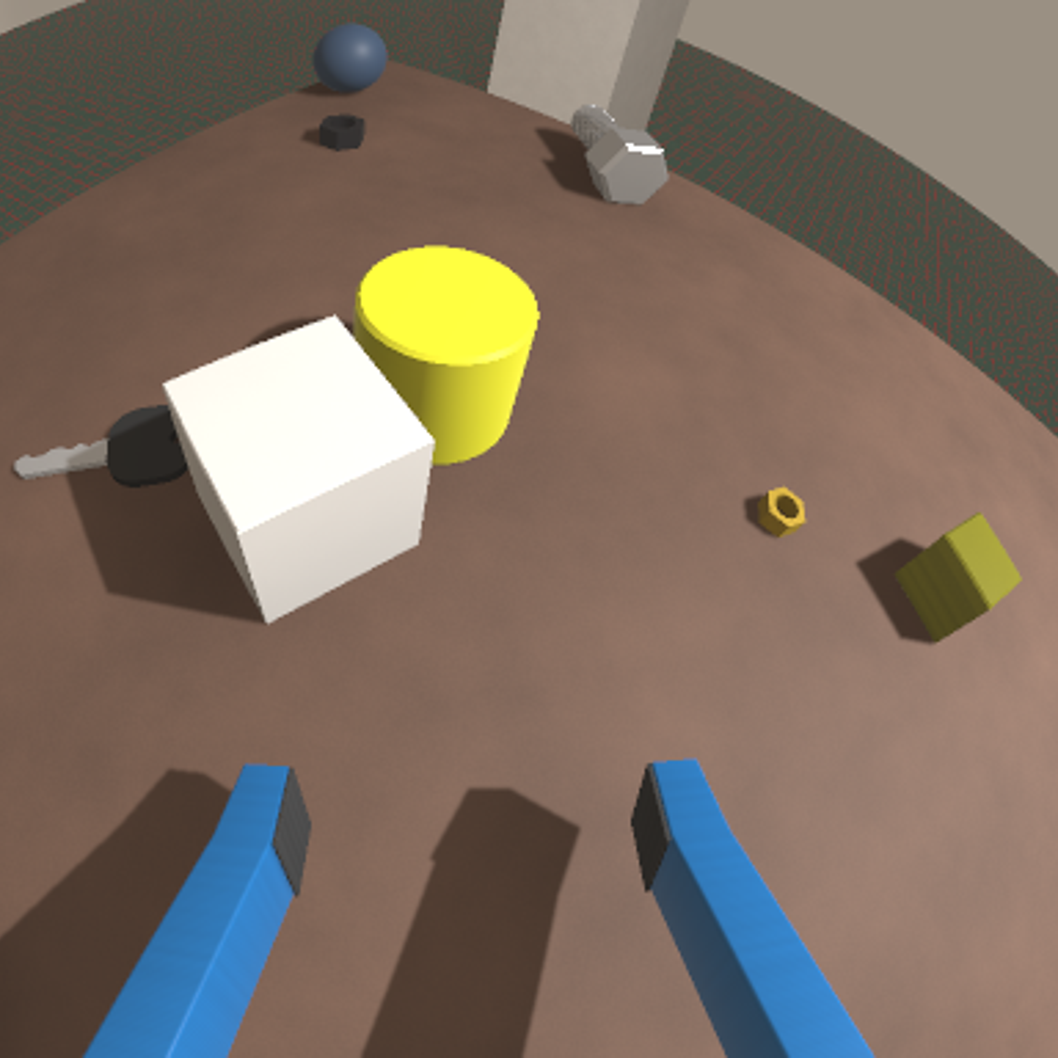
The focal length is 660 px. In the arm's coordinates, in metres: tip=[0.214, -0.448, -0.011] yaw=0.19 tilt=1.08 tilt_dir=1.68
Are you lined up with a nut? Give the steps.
Nut: at (786, 505)
Going straight down, the gripper lands at: (457, 812)
Offset right in the picture ≈ 0.101 m
Offset up in the picture ≈ 0.085 m
Picture right, in the arm's axes = (cos(yaw), sin(yaw)) = (cos(0.19), sin(0.19)) = (0.982, 0.189)
Picture up, in the arm's axes = (-sin(yaw), cos(yaw)) = (-0.189, 0.982)
Move = offset right × picture right + offset up × picture up = 0.101 × (0.982, 0.189) + 0.085 × (-0.189, 0.982) = (0.083, 0.103) m
Target = tip + move = (0.214, -0.448) + (0.083, 0.103) = (0.297, -0.345) m
Length of the move = √(0.083² + 0.103²) = 0.132 m
Lined up (within 0.02 m)? 0.132 ≥ 0.02, so no
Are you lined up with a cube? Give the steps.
Cube: at (304, 461)
Going straight down, the gripper lands at: (457, 812)
Offset right in the picture ≈ -0.035 m
Offset up in the picture ≈ 0.059 m
Picture right, in the arm's axes = (cos(yaw), sin(yaw)) = (cos(0.19), sin(0.19)) = (0.982, 0.189)
Picture up, in the arm's axes = (-sin(yaw), cos(yaw)) = (-0.189, 0.982)
Move = offset right × picture right + offset up × picture up = -0.035 × (0.982, 0.189) + 0.059 × (-0.189, 0.982) = (-0.046, 0.051) m
Target = tip + move = (0.214, -0.448) + (-0.046, 0.051) = (0.168, -0.397) m
Length of the move = √((-0.046)² + 0.051²) = 0.069 m
Lined up (within 0.02 m)? 0.069 ≥ 0.02, so no
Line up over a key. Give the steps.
Key: at (122, 453)
Going straight down, the gripper lands at: (457, 812)
Offset right in the picture ≈ -0.093 m
Offset up in the picture ≈ 0.086 m
Picture right, in the arm's axes = (cos(yaw), sin(yaw)) = (cos(0.19), sin(0.19)) = (0.982, 0.189)
Picture up, in the arm's axes = (-sin(yaw), cos(yaw)) = (-0.189, 0.982)
Move = offset right × picture right + offset up × picture up = -0.093 × (0.982, 0.189) + 0.086 × (-0.189, 0.982) = (-0.108, 0.067) m
Target = tip + move = (0.214, -0.448) + (-0.108, 0.067) = (0.106, -0.381) m
Length of the move = √((-0.108)² + 0.067²) = 0.127 m
Lined up before the move (within 0.02 m)? 0.127 ≥ 0.02, so no
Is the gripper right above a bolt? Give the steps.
Bolt: at (618, 158)
Going straight down, the gripper lands at: (457, 812)
Offset right in the picture ≈ 0.065 m
Offset up in the picture ≈ 0.246 m
Picture right, in the arm's axes = (cos(yaw), sin(yaw)) = (cos(0.19), sin(0.19)) = (0.982, 0.189)
Picture up, in the arm's axes = (-sin(yaw), cos(yaw)) = (-0.189, 0.982)
Move = offset right × picture right + offset up × picture up = 0.065 × (0.982, 0.189) + 0.246 × (-0.189, 0.982) = (0.017, 0.254) m
Target = tip + move = (0.214, -0.448) + (0.017, 0.254) = (0.231, -0.194) m
Length of the move = √(0.017² + 0.254²) = 0.255 m
Lined up (within 0.02 m)? 0.255 ≥ 0.02, so no
